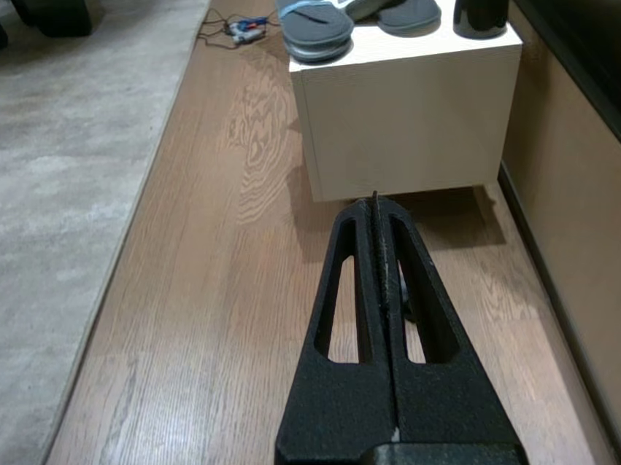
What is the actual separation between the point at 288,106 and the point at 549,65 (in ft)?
2.728

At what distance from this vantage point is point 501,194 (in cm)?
107.9

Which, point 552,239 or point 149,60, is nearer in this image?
point 552,239

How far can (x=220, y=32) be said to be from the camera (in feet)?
6.104

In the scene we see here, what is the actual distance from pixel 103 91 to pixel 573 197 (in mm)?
1518

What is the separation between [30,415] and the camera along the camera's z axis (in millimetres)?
848

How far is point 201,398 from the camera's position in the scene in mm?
834

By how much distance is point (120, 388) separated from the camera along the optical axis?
0.869 m

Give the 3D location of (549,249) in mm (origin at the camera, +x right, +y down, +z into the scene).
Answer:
(445, 31, 852)

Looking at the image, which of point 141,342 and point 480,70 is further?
point 141,342

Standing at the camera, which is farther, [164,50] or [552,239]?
[164,50]

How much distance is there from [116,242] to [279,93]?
696mm

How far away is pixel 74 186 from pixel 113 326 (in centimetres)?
52.0

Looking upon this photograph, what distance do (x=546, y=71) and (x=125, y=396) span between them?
945mm

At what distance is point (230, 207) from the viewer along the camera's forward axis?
1161 mm

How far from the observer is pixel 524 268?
93.0 cm

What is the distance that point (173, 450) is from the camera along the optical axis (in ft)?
2.555

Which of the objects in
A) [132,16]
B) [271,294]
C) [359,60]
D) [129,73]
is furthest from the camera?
[132,16]

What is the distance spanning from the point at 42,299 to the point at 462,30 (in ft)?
3.277

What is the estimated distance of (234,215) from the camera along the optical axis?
1.143 meters

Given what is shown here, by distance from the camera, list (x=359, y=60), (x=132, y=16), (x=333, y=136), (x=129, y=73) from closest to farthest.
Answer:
(x=359, y=60) < (x=333, y=136) < (x=129, y=73) < (x=132, y=16)

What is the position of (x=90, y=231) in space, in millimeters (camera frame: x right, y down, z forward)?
(-537, -4, 1164)

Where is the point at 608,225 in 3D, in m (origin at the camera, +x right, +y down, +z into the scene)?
(0.426, -0.010, 0.647)
